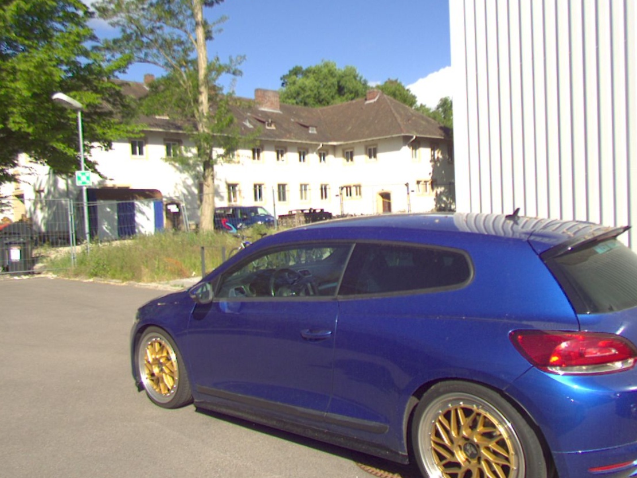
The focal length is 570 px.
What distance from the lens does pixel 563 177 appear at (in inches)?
271

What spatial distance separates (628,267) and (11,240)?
16194 mm

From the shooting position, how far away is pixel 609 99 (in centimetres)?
650

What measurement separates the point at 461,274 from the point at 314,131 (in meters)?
52.8

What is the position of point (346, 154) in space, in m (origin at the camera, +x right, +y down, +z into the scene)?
(2.82, -8.22, 57.43)

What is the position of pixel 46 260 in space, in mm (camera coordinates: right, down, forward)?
(-8011, 625, 16674)

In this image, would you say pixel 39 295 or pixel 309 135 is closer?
pixel 39 295

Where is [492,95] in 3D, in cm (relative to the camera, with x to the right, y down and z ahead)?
(225, -180, 743)

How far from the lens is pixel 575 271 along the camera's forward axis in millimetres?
2457

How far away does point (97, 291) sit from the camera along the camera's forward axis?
35.7 ft

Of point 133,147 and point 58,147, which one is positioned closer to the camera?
point 58,147

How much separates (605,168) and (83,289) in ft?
30.9

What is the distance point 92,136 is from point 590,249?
68.7ft

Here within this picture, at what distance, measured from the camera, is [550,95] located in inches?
275

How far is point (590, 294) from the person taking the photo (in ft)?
8.11

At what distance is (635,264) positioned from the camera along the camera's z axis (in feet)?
8.81

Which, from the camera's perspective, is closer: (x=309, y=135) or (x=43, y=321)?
(x=43, y=321)

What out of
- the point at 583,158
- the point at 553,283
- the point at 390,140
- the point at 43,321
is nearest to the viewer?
the point at 553,283

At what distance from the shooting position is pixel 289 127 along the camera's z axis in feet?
173

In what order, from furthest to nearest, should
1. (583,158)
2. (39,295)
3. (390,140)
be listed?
(390,140), (39,295), (583,158)

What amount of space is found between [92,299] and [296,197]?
137ft

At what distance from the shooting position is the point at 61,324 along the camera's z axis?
7.43 m

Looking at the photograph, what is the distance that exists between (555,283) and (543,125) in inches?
200
